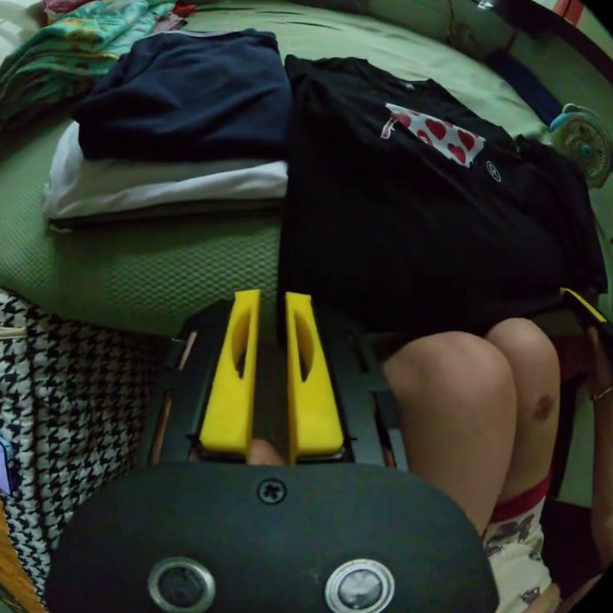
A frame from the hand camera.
- What distance is point x=170, y=157 from the camera at? In inches, please. Leave out the unit.
= 9
- Estimate the real-world distance between point x=139, y=117 and point x=420, y=195. In inches, please. Leave out the unit.
= 16
- Is it more than 20 inches from the camera to point x=139, y=117? (Y/N)
= N
